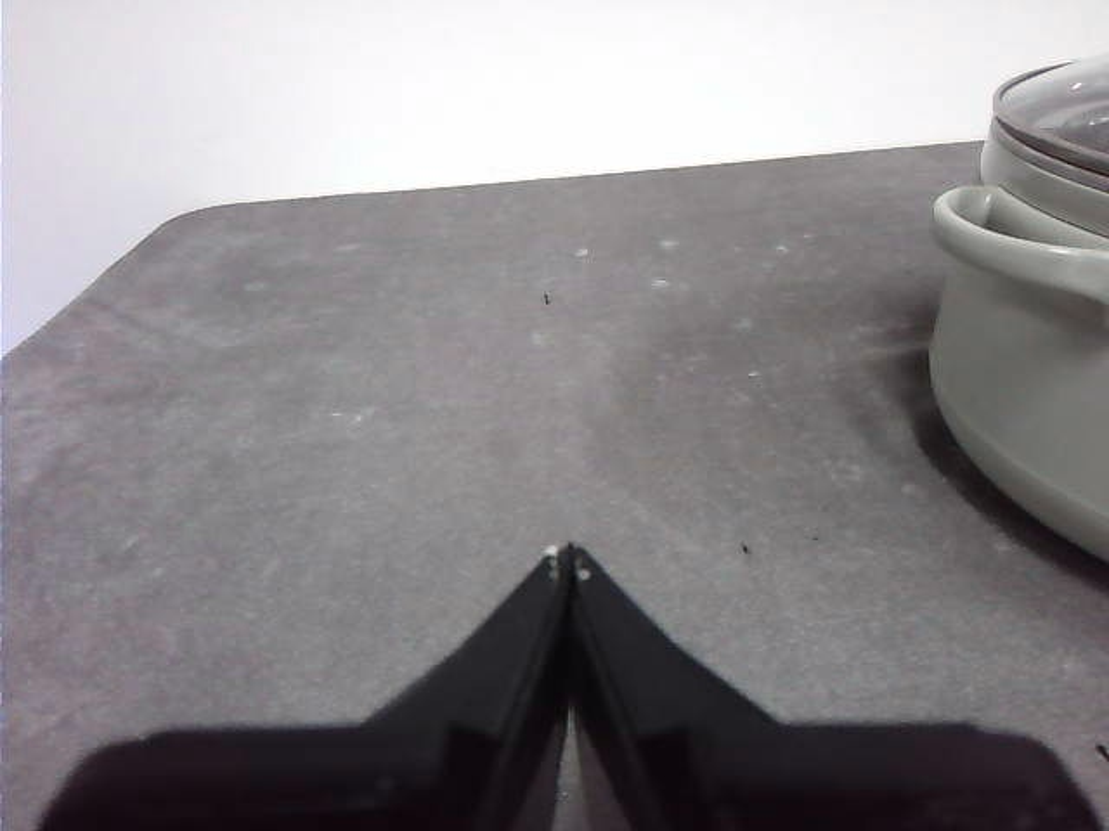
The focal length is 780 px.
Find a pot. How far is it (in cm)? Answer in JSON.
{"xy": [1023, 383], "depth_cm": 27.0}
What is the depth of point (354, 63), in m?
0.69
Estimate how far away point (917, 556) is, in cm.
29.6
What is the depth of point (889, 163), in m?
0.72
